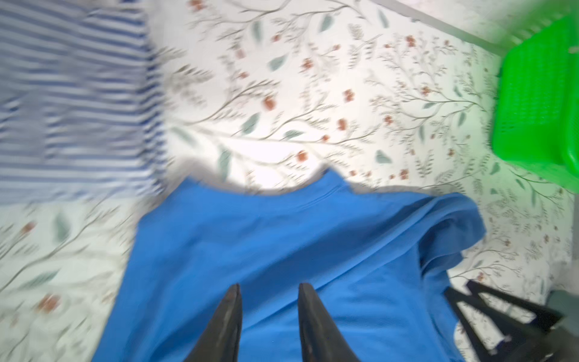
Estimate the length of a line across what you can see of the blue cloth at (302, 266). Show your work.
Actual span ≈ 44.1 cm
Opposite edges: (127, 266), (453, 266)
Span in pixels = 453 − 127 = 326 px
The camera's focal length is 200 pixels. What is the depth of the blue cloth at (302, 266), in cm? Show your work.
Distance = focal length × actual span ÷ span in pixels = 200 × 44.1 ÷ 326 = 27.1 cm
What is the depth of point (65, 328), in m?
0.192
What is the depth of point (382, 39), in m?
0.299
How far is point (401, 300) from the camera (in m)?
0.300
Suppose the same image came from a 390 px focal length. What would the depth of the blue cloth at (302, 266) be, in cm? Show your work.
Distance = focal length × actual span ÷ span in pixels = 390 × 44.1 ÷ 326 = 52.8 cm
